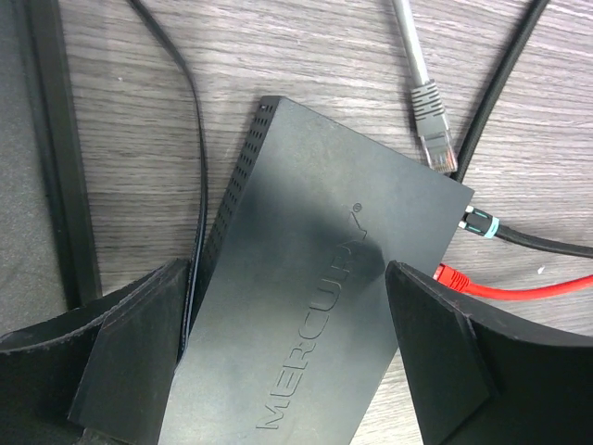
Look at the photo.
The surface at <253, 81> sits 13.9cm from the camera.
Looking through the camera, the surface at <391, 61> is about 15.5cm away.
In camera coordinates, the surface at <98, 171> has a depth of 13.1cm.
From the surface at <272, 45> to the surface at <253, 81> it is 1.5cm.
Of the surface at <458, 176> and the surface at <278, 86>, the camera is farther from the surface at <458, 176>.
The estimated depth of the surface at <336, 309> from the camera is 15.3cm.
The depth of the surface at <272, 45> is 13.7cm.
